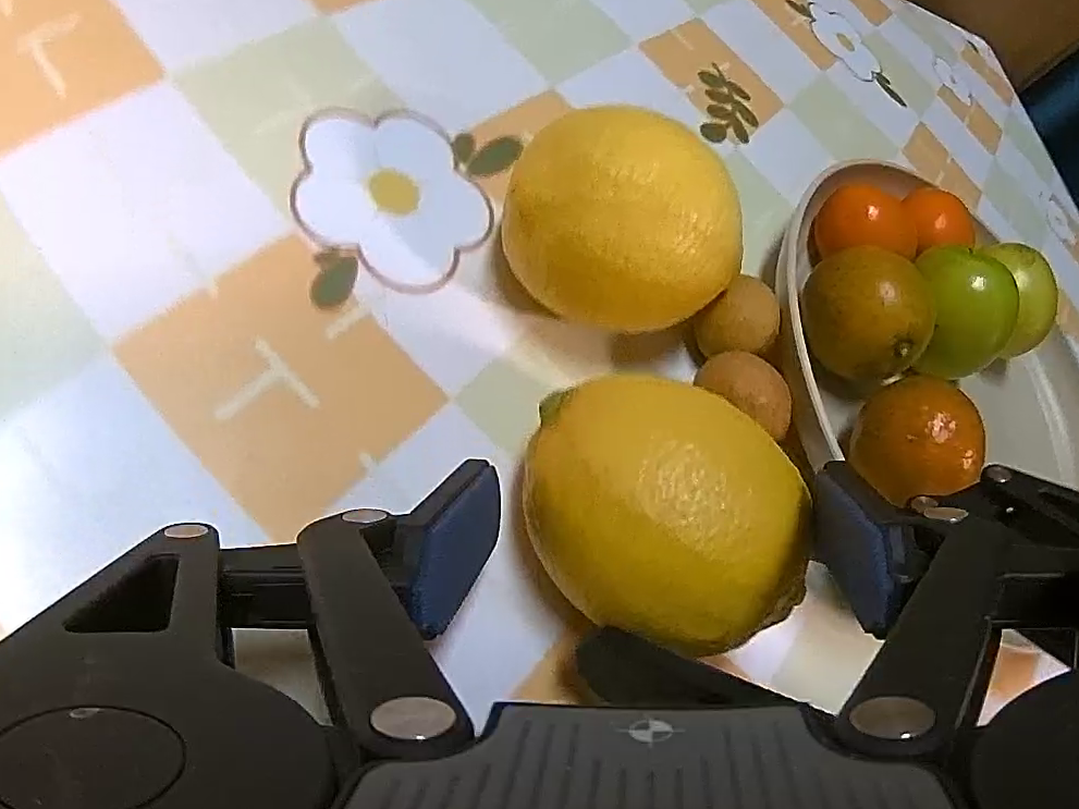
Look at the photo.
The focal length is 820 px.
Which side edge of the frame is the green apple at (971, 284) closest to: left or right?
Right.

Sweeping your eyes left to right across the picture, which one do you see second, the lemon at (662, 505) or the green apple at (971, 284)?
The green apple.

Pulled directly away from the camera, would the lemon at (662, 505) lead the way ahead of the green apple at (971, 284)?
No.

